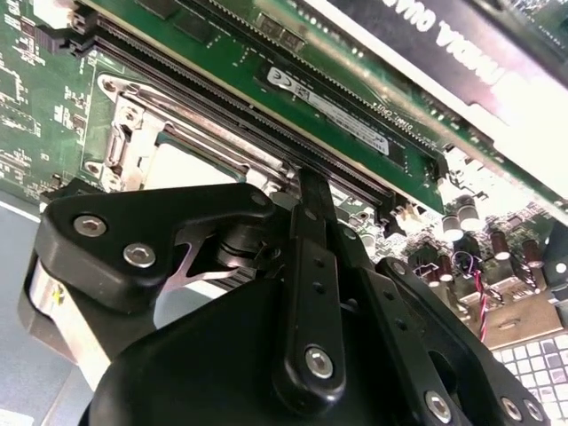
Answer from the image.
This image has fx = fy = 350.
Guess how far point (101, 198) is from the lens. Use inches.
3.2 in.

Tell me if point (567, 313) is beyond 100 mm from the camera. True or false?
True

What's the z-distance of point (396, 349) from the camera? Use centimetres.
It's roughly 7.2 cm from the lens.

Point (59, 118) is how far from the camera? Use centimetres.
It's about 16.2 cm away.

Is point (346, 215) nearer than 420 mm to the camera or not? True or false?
True

